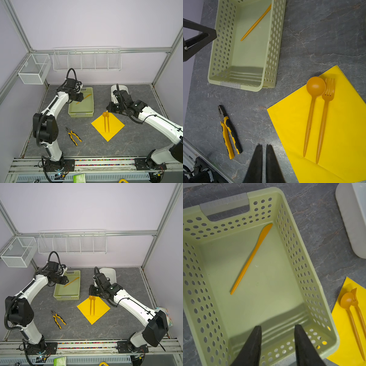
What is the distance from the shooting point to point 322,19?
284 mm

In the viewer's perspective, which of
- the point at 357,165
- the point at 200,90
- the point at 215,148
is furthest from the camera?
the point at 200,90

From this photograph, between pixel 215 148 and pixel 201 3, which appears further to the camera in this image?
pixel 201 3

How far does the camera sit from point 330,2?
0.910 ft

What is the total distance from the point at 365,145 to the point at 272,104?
208mm

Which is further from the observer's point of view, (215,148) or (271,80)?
(215,148)

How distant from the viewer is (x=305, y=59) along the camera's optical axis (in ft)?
0.978

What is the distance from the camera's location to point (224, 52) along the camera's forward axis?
38.6cm

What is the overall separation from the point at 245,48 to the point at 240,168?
373 millimetres

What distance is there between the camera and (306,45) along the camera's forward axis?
0.298m

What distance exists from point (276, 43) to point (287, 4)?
0.405 feet

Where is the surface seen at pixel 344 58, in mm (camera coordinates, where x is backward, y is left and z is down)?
(-262, -149, -68)

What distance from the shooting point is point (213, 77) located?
35.7 cm

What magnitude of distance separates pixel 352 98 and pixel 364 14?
0.164 m

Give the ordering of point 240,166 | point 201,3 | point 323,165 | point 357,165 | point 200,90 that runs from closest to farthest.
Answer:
point 357,165, point 323,165, point 240,166, point 200,90, point 201,3

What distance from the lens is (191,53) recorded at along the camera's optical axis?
0.193 m

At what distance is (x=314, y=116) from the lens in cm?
28.2

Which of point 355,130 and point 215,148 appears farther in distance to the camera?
point 215,148

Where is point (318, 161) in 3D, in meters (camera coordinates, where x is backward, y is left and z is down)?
(-0.275, -0.096, 0.144)

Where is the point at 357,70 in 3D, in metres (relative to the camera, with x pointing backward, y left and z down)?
(-0.251, -0.167, -0.041)

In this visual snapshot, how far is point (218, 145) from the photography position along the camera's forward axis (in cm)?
42.8

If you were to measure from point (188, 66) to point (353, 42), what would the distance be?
27.29 inches

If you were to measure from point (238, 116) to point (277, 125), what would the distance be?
0.473ft
